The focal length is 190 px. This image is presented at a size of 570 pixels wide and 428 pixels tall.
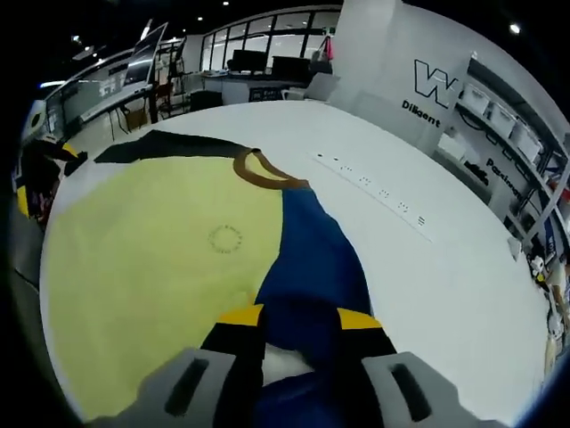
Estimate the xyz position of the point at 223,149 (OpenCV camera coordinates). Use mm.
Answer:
(-129, -132, 300)

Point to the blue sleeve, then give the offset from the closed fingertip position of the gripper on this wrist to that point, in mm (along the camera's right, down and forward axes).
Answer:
(312, 259), offset (4, -21, 48)

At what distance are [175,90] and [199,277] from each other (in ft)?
16.576

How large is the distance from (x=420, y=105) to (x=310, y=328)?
2573mm

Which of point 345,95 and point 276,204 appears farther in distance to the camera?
point 345,95

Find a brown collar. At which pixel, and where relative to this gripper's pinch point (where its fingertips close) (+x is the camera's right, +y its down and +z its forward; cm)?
(264,171), offset (-6.0, -13.3, 14.5)

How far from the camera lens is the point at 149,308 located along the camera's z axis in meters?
0.113

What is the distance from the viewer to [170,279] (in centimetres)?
13.7

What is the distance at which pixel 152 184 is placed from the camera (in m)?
0.215

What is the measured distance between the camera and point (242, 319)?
0.086 metres

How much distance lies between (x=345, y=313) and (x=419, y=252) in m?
0.193

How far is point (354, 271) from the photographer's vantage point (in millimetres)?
169

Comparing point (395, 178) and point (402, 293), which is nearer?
point (402, 293)

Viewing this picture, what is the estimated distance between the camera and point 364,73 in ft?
5.453

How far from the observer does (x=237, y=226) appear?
194 millimetres

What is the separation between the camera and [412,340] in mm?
136

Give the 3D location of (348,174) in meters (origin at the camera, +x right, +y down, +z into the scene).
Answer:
(0.096, -0.089, 0.327)

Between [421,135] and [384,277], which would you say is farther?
[421,135]

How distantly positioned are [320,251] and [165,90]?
16.881 ft
